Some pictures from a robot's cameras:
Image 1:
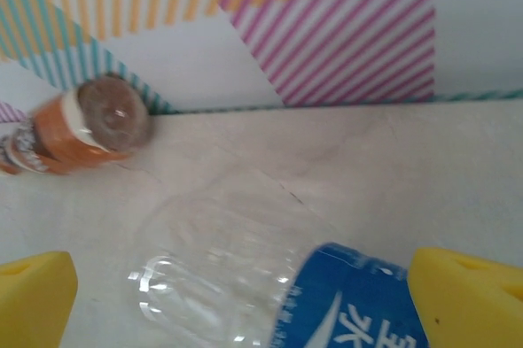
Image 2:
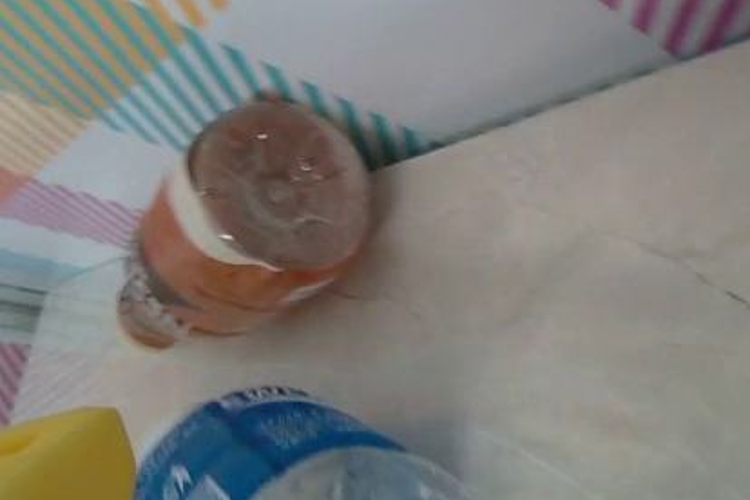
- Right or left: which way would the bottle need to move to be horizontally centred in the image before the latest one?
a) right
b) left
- a) right
